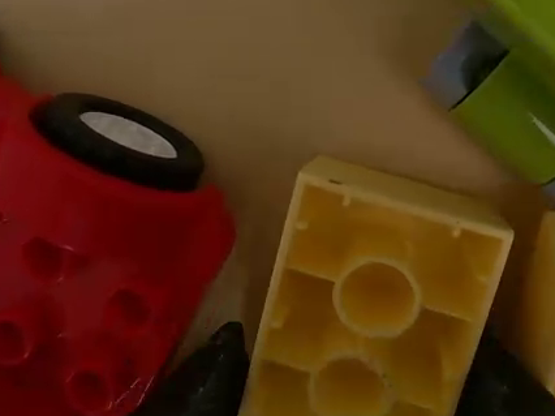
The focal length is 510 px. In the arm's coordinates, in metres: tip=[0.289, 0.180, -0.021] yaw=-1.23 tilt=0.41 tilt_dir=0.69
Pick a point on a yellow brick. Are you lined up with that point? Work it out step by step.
Yellow brick: pixel (379, 295)
Going straight down, the gripper lands at: (346, 351)
Error right in the picture: about 0.008 m
Error up in the picture: about 0.015 m
Picture right, in the arm's axes = (cos(yaw), sin(yaw)) = (cos(-1.23), sin(-1.23)) = (0.334, -0.942)
Picture up, in the arm's axes = (-sin(yaw), cos(yaw)) = (0.942, 0.334)
Move = error right * picture right + error up * picture up = 0.008 * (0.334, -0.942) + 0.015 * (0.942, 0.334) = (0.017, -0.003) m
New position = tip + move = (0.289, 0.180) + (0.017, -0.003) = (0.306, 0.177) m
Length of the move = sqrt(0.017^2 + (-0.003)^2) = 0.017 m
Lined up (within 0.02 m)? 0.017 < 0.02, so yes
